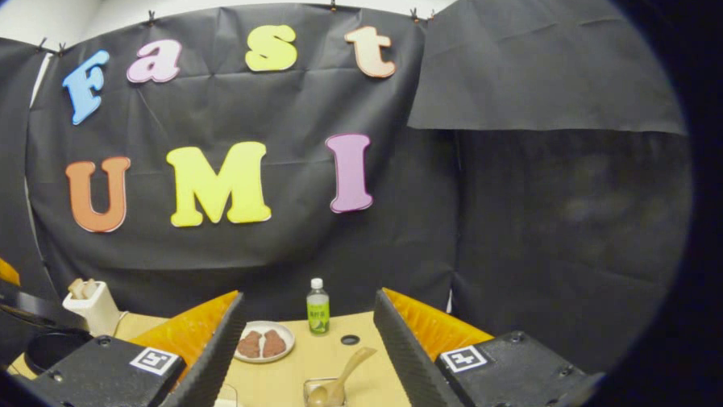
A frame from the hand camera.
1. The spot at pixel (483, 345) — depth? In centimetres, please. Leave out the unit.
7.7
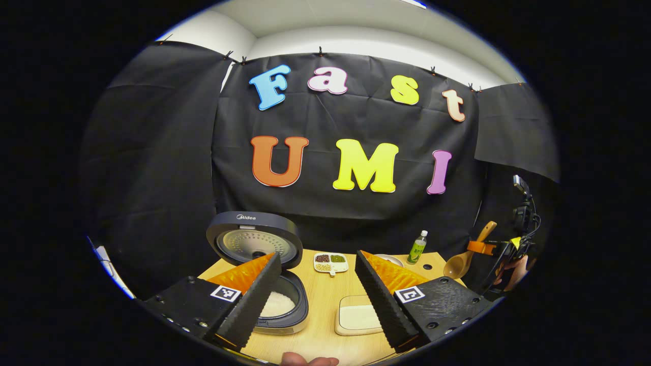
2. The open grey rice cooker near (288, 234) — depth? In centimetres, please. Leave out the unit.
28.8
